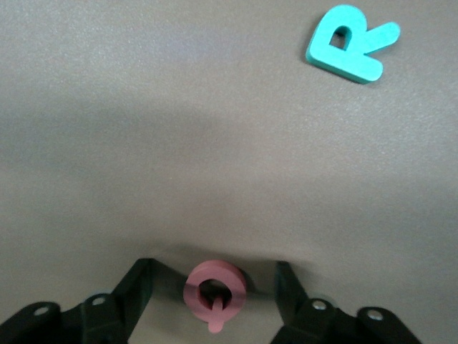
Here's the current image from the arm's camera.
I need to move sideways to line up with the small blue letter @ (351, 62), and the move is 0.063 meters right.
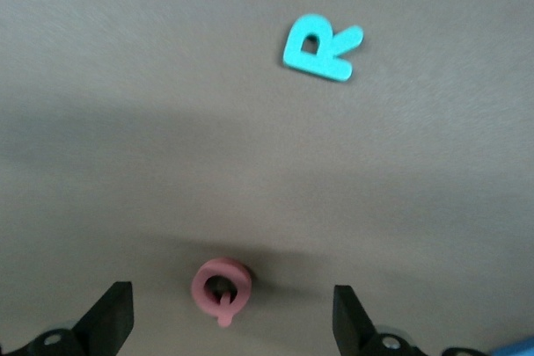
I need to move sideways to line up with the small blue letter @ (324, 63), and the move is 0.043 meters right.
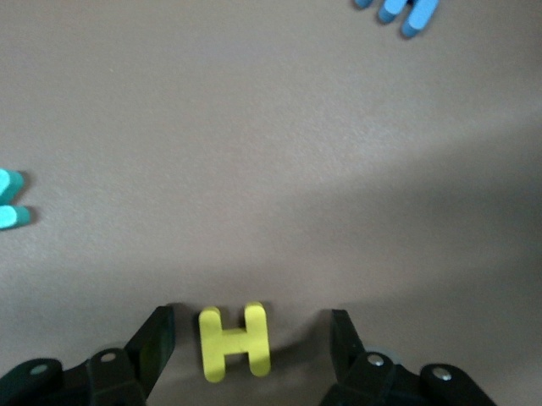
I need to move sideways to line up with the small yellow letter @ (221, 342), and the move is 0.012 meters left.
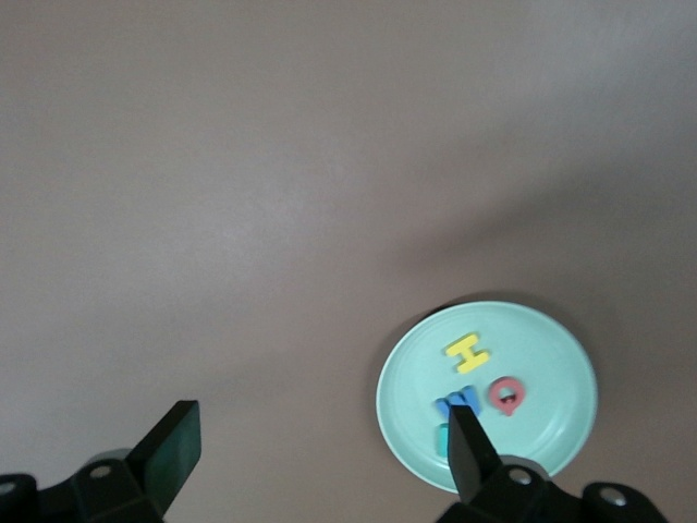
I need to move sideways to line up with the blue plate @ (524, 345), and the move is 0.174 meters right.
